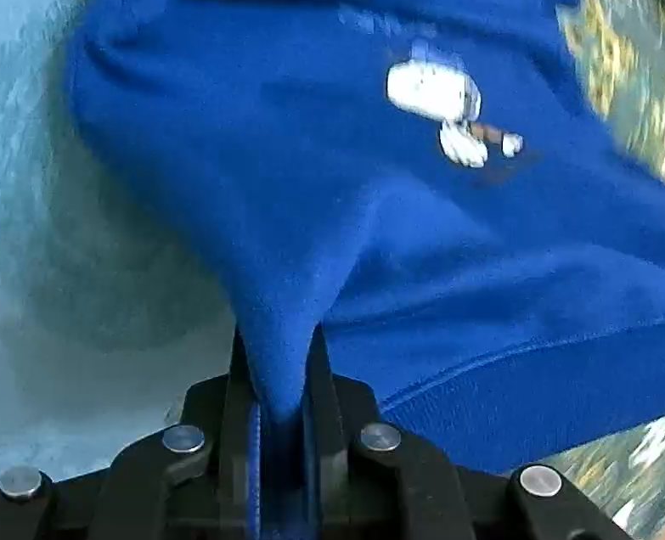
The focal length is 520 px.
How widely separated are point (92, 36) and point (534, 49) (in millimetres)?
271

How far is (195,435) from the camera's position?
7.9cm

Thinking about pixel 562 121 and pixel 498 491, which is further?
pixel 562 121

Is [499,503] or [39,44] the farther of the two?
[39,44]

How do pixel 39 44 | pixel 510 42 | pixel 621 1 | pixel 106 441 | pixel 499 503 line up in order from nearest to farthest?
pixel 499 503 → pixel 39 44 → pixel 106 441 → pixel 510 42 → pixel 621 1

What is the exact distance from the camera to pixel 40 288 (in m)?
0.209

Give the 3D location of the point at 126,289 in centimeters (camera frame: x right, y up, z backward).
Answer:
(-9.5, -1.1, -22.9)

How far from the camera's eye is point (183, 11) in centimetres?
20.6

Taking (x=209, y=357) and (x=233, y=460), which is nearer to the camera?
(x=233, y=460)

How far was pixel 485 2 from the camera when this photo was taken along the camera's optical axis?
27.8 centimetres

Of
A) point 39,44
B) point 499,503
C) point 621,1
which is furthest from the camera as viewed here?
point 621,1

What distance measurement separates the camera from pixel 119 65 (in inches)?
7.78

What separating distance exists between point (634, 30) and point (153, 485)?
564mm

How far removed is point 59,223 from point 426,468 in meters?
0.198

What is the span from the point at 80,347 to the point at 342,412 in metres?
0.180

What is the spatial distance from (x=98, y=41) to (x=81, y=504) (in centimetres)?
19.3

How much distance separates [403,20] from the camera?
254mm

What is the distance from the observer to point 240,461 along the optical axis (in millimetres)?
76

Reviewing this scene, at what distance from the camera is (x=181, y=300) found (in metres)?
0.243

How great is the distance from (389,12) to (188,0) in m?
0.104

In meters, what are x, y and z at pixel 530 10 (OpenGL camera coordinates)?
(0.139, 0.168, -0.303)

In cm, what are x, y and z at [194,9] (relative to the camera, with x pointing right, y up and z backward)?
(-6.0, 11.6, -20.7)

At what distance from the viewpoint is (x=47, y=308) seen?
212mm
